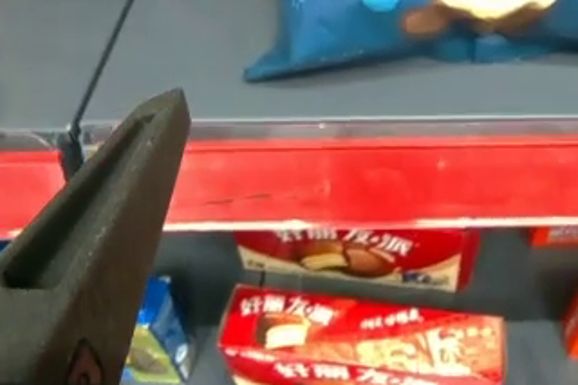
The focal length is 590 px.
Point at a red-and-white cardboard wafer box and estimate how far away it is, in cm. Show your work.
Pixel: (356, 355)
Endpoints: (219, 338), (502, 373)
Size in the image = √((502 - 219)² + (373 - 338)²) = 285 px
Actual size ≈ 23.6 cm
Depth = focal length × actual size / size in the image = 590 × 23.6 / 285 = 48.9 cm
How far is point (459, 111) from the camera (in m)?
0.252
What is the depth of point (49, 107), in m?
0.258
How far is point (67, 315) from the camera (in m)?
0.072
